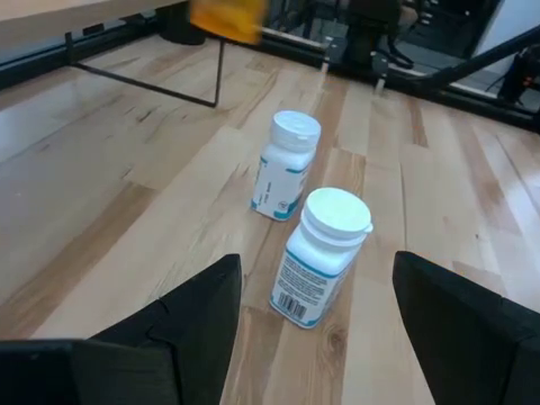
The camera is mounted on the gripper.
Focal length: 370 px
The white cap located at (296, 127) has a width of 38mm.
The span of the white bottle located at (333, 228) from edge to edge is 39mm.
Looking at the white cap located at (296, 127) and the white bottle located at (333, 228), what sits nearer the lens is the white bottle.
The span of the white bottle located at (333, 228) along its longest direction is 91mm.
